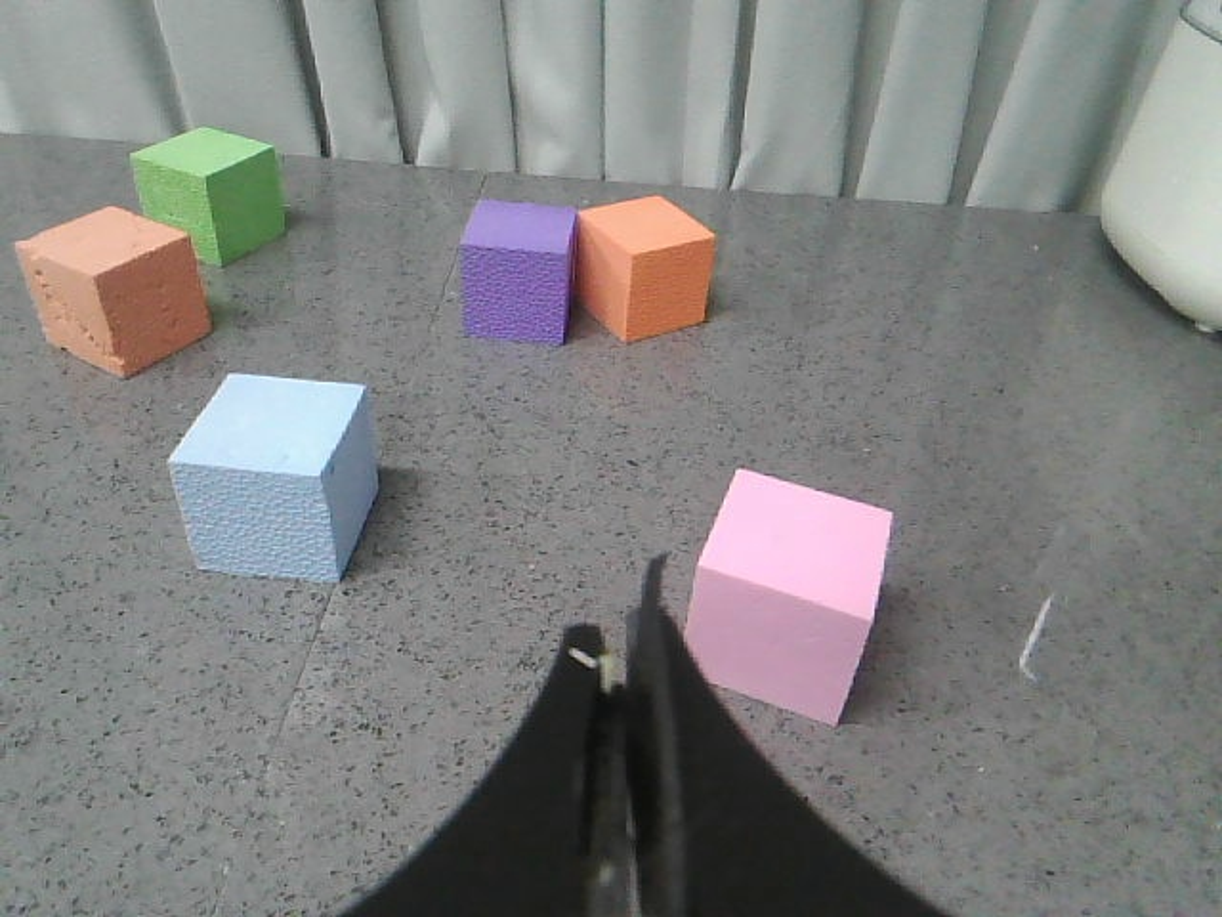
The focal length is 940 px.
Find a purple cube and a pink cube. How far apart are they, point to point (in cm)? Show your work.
Purple cube: at (516, 253), depth ≈ 51.9 cm
Pink cube: at (791, 562), depth ≈ 33.5 cm
Offset across the image ≈ 18.6 cm
Depth offset = 51.9 - 33.5 = 18.4 cm
Distance = sqrt(offset across the image^2 + depth offset^2) = sqrt(18.6^2 + 18.4^2) = 26.2 cm
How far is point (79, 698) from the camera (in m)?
0.343
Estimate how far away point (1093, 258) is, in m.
0.688
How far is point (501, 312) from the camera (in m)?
0.543
